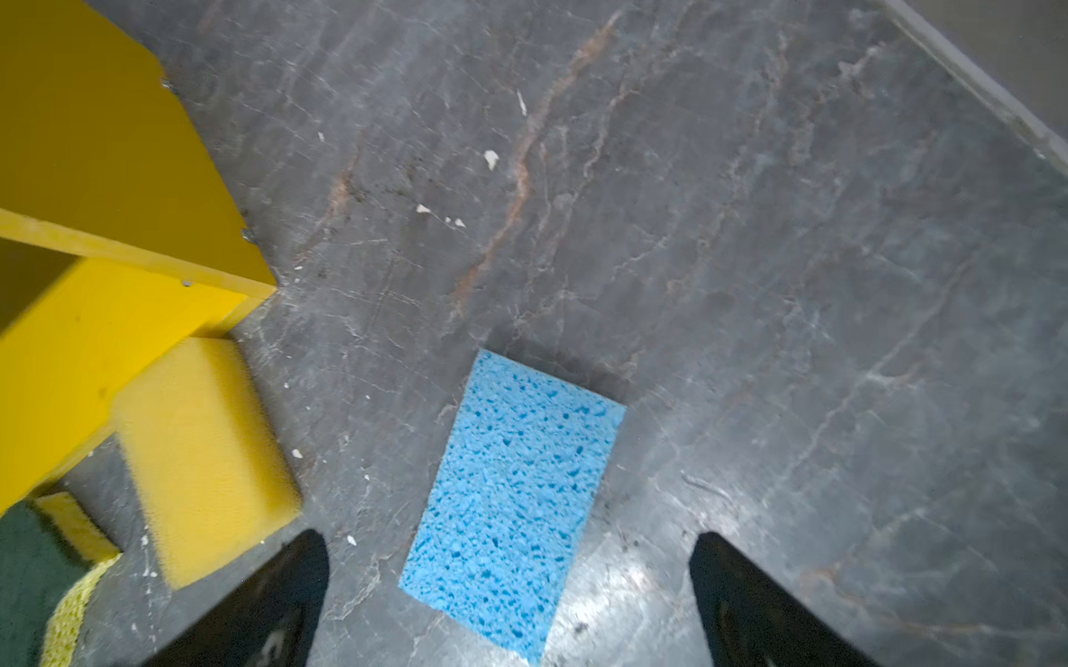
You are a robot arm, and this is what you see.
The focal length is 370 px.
> Any idea how wide the blue sponge located at 532,438 is?
Width-wise, the blue sponge located at 532,438 comes in at 2.9 inches.
